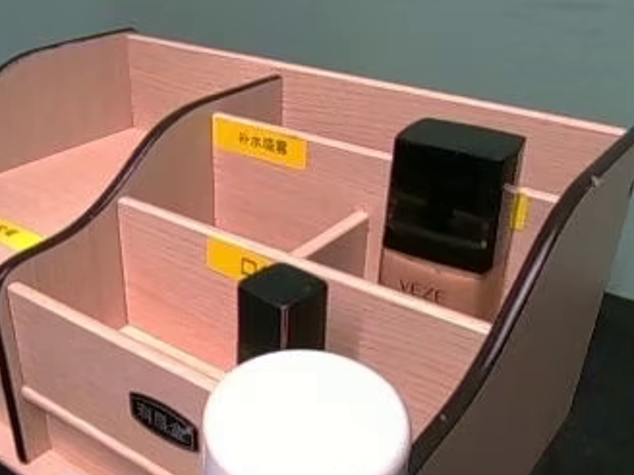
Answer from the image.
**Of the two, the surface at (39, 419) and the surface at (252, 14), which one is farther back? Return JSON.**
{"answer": "surface at (252, 14)"}

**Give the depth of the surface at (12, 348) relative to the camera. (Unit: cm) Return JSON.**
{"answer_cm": 27.4}

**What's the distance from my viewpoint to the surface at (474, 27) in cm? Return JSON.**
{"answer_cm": 47.3}

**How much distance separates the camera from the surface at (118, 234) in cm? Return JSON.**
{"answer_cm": 30.7}

